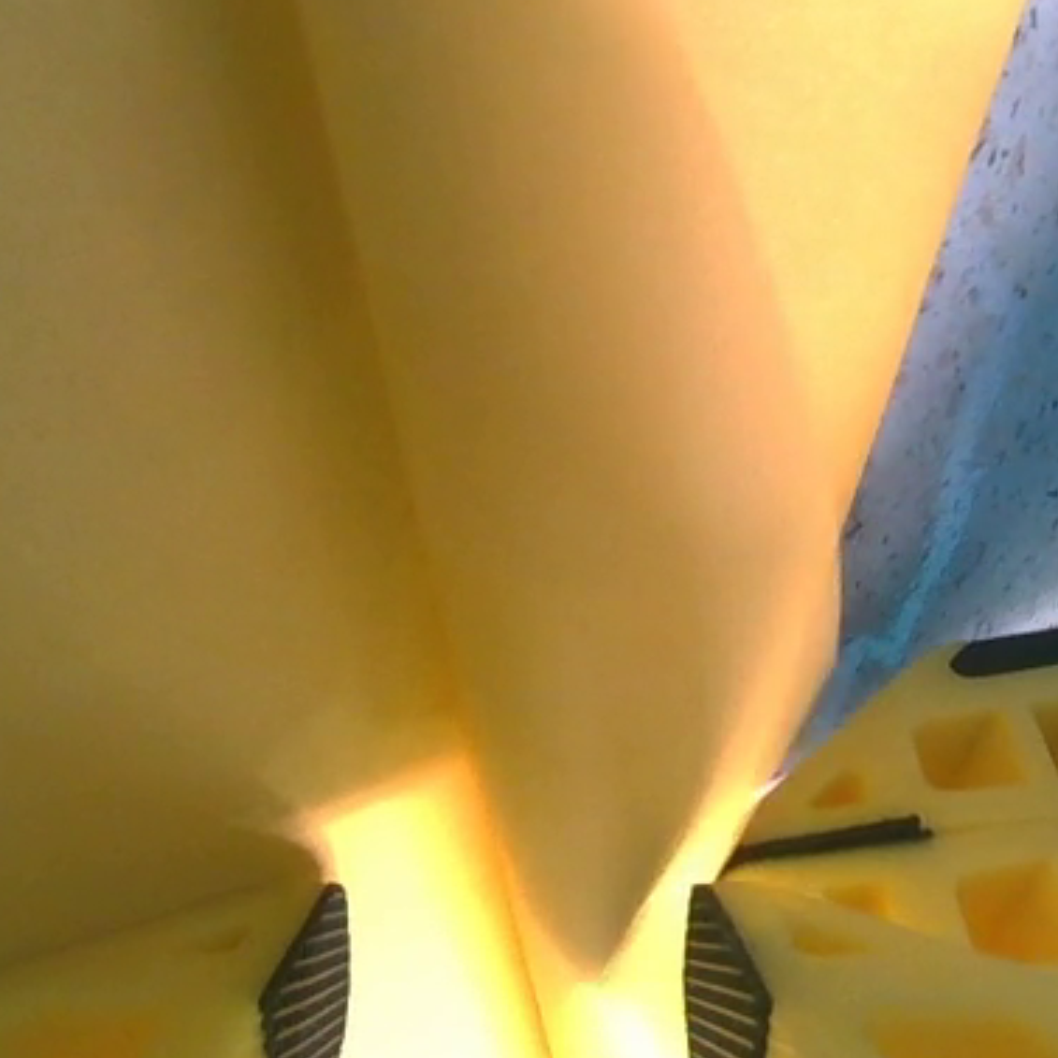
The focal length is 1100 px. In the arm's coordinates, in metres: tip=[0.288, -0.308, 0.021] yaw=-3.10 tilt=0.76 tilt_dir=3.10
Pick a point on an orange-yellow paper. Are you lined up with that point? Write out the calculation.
Orange-yellow paper: at (357, 287)
Spot straight below the gripper: (426, 858)
Error right in the image ≈ -0.003 m
Error up in the image ≈ 0.055 m
Image right, in the arm's axes = (cos(yaw), sin(yaw)) = (cos(-3.10), sin(-3.10)) = (-0.999, -0.042)
Image up, in the arm's axes = (-sin(yaw), cos(yaw)) = (0.042, -0.999)
Move = error right × image right + error up × image up = -0.003 × (-0.999, -0.042) + 0.055 × (0.042, -0.999) = (0.005, -0.055) m
Target = tip + move = (0.288, -0.308) + (0.005, -0.055) = (0.293, -0.363) m
Length of the move = √(0.005² + (-0.055)²) = 0.055 m
Lined up (within 0.02 m)? 0.055 ≥ 0.02, so no
